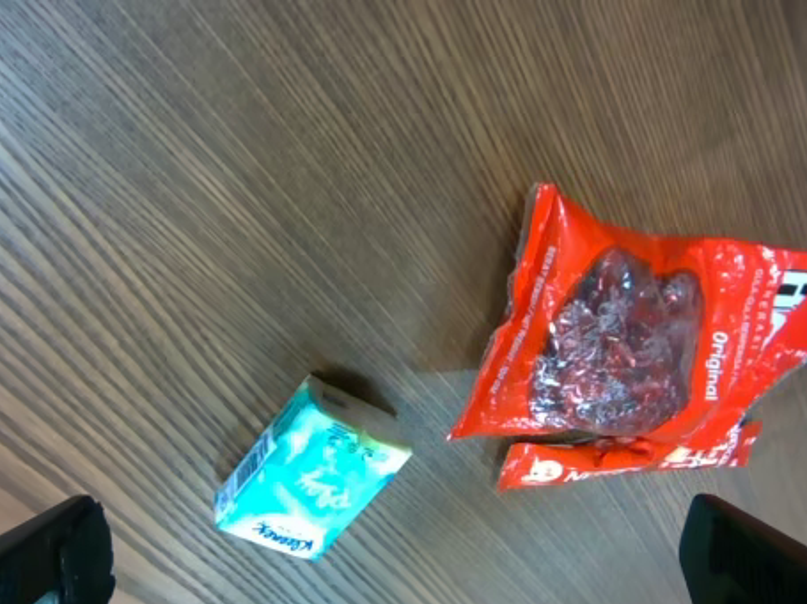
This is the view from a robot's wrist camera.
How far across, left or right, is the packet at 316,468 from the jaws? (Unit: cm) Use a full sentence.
Laterally, the packet at 316,468 lies away from the gripper tips by 3.1cm left.

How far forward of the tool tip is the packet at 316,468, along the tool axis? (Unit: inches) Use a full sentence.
In the gripper's forward direction, the gap from the tips to the packet at 316,468 measures 4.4in.

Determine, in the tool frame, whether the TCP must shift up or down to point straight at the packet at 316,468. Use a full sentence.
In the end effector's frame, the vertical direction toward the packet at 316,468 is down.

